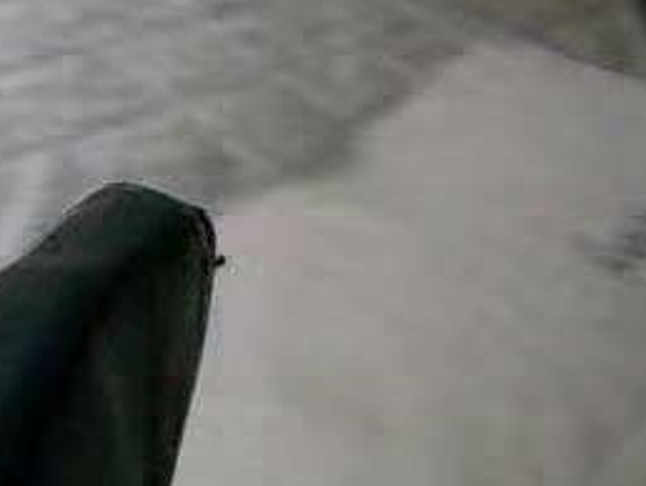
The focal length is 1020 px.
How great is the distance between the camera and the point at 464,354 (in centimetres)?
37.7

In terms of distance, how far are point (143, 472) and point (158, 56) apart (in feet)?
2.389

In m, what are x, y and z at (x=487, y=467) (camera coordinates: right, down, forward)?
(0.056, 0.075, 0.345)

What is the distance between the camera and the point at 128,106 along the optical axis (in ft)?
2.414

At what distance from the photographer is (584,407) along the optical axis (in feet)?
1.209

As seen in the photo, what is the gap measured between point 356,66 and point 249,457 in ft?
1.723

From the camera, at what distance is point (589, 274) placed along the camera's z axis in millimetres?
416

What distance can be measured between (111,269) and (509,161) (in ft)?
1.359

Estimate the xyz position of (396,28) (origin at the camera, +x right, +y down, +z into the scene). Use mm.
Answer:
(64, -186, 876)

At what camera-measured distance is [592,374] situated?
37.9 cm

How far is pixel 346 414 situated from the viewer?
35.6 centimetres

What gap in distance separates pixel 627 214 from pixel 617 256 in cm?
3.2

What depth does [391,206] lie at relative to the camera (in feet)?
1.466

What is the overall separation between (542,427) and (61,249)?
301mm

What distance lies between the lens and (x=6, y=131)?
693mm

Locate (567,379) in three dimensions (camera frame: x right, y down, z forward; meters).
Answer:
(0.091, 0.051, 0.374)

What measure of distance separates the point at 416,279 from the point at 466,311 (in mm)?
26

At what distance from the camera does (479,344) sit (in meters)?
0.380

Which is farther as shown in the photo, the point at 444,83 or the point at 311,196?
the point at 444,83
